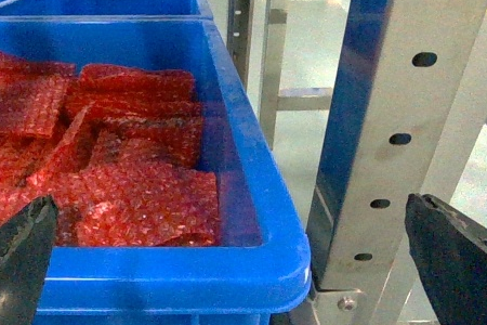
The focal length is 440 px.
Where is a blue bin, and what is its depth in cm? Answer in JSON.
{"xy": [108, 1], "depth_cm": 101.6}
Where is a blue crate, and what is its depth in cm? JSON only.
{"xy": [163, 307], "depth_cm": 14.5}
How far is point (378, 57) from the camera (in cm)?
22.1
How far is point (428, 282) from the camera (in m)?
0.09
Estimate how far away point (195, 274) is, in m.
0.14
